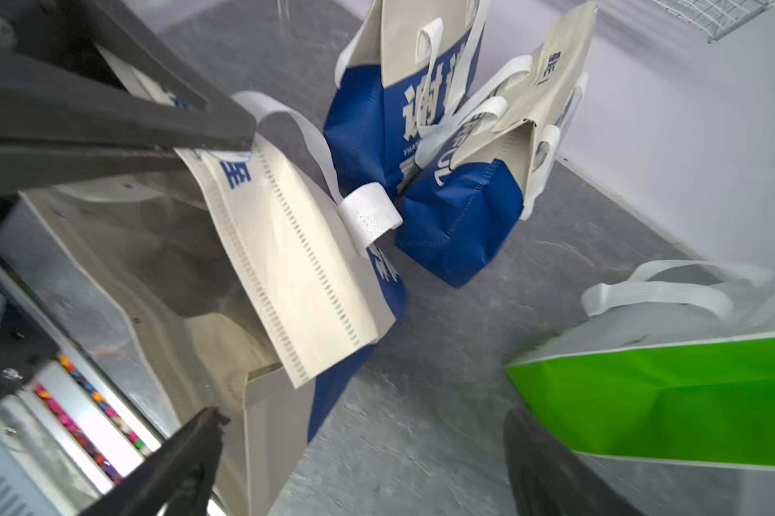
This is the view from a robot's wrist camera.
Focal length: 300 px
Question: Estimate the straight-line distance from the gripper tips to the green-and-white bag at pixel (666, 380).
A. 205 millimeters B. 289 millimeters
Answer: B. 289 millimeters

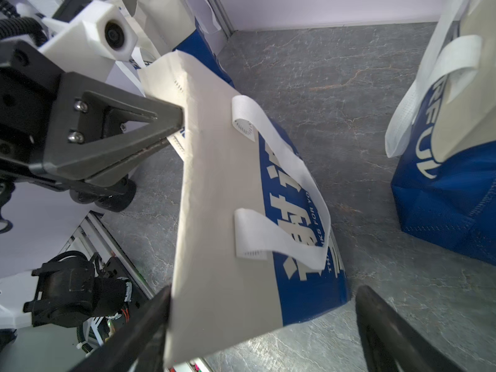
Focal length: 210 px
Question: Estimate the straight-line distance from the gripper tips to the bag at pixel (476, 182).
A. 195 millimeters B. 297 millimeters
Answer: A. 195 millimeters

